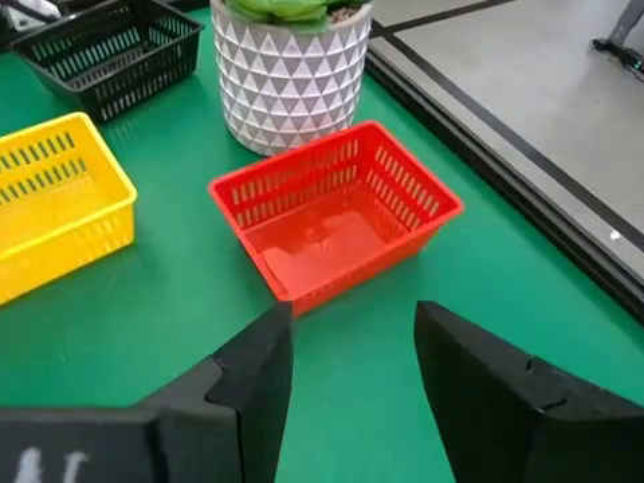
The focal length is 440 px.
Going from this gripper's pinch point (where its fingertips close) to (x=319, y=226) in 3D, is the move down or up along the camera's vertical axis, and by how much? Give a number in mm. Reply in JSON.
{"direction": "up", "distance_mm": 32}

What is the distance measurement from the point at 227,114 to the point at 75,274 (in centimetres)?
18.7

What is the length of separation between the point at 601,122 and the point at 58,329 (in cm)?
204.0

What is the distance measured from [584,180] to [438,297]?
59.88 inches

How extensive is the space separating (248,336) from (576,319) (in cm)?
31.8

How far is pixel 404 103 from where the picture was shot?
458mm

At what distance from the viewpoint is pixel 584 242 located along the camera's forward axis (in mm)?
350

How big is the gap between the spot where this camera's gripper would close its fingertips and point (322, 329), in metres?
0.200

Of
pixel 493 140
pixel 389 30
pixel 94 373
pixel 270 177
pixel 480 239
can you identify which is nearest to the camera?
pixel 94 373

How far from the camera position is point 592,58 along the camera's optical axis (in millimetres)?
2049

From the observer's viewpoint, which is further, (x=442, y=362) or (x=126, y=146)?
(x=126, y=146)

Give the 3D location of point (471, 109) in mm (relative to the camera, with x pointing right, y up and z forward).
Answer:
(599, 531, 1754)

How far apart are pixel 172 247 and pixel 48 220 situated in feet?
0.340

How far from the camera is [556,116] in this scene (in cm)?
177.0

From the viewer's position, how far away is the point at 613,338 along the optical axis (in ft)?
1.039

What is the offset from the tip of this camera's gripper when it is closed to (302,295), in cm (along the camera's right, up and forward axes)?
(-2.0, -1.3, 14.9)

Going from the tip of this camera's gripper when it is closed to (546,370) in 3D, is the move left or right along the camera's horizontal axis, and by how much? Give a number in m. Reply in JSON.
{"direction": "right", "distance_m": 0.028}

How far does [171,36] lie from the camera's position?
1.535 feet

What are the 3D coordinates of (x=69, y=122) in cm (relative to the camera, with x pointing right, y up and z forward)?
(-19.8, 9.3, 33.2)

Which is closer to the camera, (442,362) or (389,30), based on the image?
(442,362)

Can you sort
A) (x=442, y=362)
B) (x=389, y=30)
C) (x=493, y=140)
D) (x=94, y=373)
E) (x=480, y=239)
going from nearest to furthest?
(x=442, y=362), (x=94, y=373), (x=480, y=239), (x=493, y=140), (x=389, y=30)

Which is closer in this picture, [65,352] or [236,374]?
[236,374]

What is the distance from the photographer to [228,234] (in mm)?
348

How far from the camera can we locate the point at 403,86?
45.6cm

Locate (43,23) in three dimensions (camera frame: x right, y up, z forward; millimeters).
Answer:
(-319, 249, 484)

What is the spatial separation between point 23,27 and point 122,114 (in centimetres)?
18.6

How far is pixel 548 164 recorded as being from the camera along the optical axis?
5.238 feet
